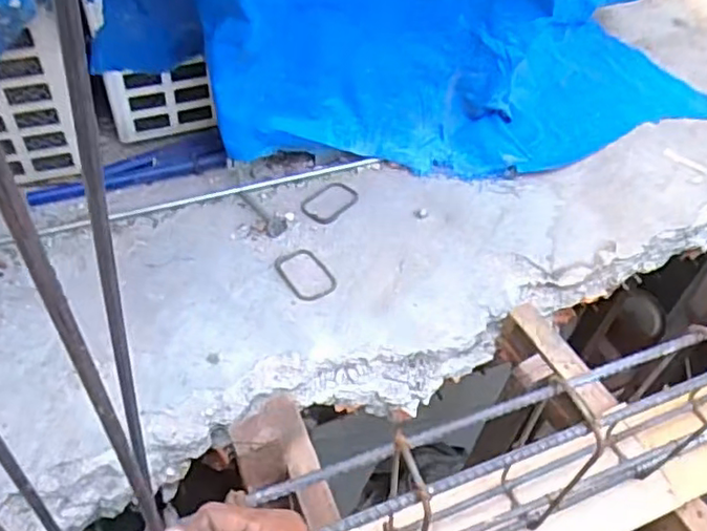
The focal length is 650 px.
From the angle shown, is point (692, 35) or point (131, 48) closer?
point (131, 48)

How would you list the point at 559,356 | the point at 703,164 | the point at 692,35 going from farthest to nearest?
the point at 692,35
the point at 703,164
the point at 559,356

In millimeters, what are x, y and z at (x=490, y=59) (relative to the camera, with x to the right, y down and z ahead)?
(304, -458, 1448)

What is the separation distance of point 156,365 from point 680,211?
3.790 feet

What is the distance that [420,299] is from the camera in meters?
1.27

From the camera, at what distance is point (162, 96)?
146.0cm

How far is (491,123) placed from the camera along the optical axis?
1544 millimetres

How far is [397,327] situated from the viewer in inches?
48.13

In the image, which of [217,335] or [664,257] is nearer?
[217,335]

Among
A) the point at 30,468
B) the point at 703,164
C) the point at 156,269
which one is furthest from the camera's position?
the point at 703,164

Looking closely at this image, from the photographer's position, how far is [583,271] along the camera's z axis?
1.34m

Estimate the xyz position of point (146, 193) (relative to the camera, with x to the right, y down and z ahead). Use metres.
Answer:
(-0.459, -0.159, 1.443)

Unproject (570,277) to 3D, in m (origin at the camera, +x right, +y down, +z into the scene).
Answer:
(0.443, 0.025, 1.331)

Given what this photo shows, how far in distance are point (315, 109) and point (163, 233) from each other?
41.3cm

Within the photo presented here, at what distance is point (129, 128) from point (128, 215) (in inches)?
8.62

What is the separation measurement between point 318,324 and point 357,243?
0.22 metres

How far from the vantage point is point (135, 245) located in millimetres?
1317

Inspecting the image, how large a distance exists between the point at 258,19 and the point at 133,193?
20.96 inches

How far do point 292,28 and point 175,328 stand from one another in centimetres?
59.3

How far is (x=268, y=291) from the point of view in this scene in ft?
4.14

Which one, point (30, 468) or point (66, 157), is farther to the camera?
point (66, 157)

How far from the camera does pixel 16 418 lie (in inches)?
42.49

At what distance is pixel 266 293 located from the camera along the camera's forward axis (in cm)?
125.9
